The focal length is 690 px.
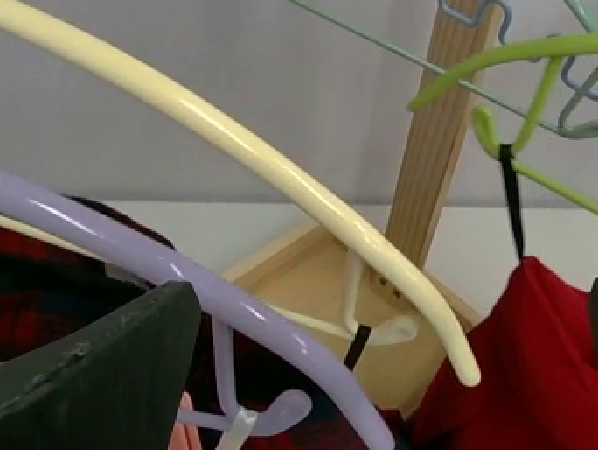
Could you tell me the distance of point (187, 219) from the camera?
0.827 meters

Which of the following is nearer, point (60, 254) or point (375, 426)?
point (375, 426)

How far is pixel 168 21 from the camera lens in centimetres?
67.6

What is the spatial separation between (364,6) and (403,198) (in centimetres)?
19.2

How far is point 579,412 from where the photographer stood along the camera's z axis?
1.102 ft

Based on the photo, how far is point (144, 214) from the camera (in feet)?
2.714

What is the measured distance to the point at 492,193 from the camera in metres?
0.875

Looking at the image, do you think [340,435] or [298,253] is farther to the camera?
[298,253]

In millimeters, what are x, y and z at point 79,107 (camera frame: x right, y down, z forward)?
(-227, -123, 752)

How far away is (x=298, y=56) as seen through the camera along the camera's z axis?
70.9 cm

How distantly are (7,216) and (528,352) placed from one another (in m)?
0.268

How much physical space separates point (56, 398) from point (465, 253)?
30.16 inches

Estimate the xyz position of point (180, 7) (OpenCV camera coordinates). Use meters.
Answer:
(-0.110, -0.206, 0.665)

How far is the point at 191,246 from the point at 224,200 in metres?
0.087

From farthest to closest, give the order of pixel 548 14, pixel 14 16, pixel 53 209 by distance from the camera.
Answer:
pixel 548 14 → pixel 14 16 → pixel 53 209

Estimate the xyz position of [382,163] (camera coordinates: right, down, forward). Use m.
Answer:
(0.102, -0.075, 0.830)

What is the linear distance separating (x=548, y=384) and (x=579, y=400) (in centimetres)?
1.8

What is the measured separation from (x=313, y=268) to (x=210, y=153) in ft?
0.584

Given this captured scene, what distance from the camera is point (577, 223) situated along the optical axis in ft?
2.866

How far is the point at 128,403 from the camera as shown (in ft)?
0.391

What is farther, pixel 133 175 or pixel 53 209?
pixel 133 175

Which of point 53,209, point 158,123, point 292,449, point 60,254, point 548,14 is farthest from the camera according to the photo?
point 158,123

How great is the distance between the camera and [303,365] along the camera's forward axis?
203 mm
